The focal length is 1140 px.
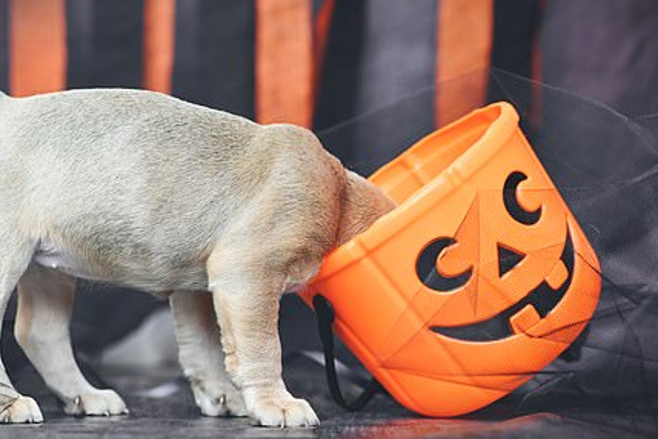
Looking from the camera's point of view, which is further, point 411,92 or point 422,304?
point 411,92

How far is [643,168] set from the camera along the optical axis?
236cm

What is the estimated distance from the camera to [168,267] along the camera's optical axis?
2305 millimetres

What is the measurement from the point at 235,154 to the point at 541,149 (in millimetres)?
686

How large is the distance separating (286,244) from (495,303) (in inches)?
16.4

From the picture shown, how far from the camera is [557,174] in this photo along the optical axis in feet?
8.14

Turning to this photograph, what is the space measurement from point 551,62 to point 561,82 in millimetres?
68

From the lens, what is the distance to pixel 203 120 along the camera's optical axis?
237cm

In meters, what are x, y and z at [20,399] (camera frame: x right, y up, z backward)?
(-0.61, -0.36, -2.23)

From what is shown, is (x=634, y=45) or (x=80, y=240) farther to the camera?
(x=634, y=45)

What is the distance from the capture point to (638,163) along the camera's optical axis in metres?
2.38

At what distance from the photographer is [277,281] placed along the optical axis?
7.24 ft

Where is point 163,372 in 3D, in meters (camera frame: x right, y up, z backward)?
(-0.48, -0.44, -3.29)

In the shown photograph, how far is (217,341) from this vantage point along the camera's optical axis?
254 centimetres

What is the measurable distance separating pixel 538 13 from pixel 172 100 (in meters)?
1.33

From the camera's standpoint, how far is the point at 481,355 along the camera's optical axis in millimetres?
2213

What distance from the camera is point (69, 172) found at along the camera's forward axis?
2259 mm

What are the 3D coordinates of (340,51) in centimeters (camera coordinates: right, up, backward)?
(3, 50, -338)

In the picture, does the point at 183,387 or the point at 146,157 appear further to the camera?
the point at 183,387

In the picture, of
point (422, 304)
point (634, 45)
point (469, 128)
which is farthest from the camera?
point (634, 45)

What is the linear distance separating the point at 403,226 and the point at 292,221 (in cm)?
23

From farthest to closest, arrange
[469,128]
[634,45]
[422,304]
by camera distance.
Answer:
[634,45], [469,128], [422,304]

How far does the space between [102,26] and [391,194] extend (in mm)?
1142
